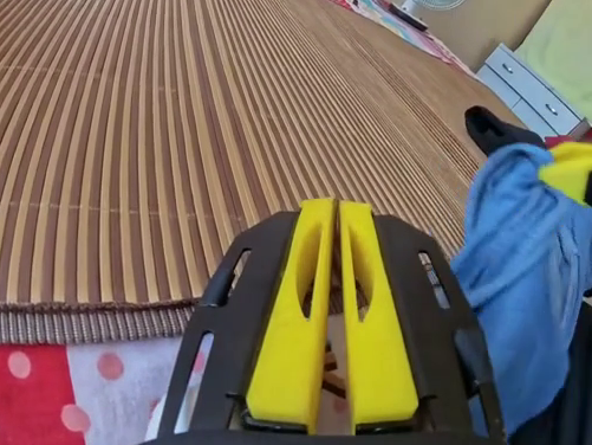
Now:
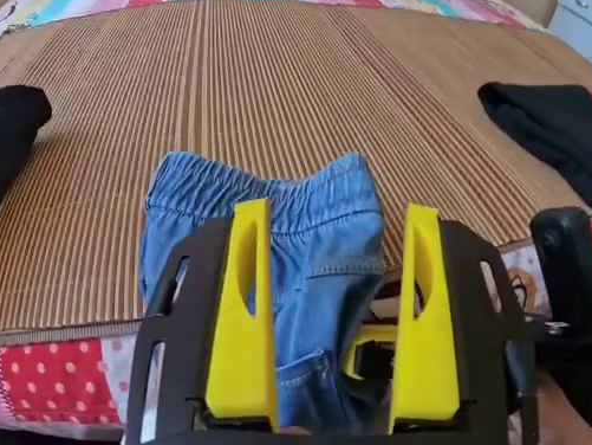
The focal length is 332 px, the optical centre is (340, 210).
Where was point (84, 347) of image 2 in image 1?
[19, 363]
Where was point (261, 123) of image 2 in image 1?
[287, 66]
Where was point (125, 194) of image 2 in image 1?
[111, 81]
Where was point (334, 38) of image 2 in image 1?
[327, 20]
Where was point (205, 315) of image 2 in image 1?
on the gripper
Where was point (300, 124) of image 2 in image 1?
[328, 83]
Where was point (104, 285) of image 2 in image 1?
[69, 222]
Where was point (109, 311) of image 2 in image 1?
[82, 280]
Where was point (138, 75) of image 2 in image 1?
out of view
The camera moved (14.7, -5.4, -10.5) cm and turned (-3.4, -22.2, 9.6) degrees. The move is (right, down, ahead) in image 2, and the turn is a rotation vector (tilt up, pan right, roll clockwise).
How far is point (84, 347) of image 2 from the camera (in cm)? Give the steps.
Same point in image 1: (19, 363)
Lens distortion: too large to triangulate
Depth by eye ≈ 20.4 cm
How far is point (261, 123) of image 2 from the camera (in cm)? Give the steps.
Same point in image 1: (287, 66)
Lens distortion: too large to triangulate
Depth by eye ≈ 42.1 cm
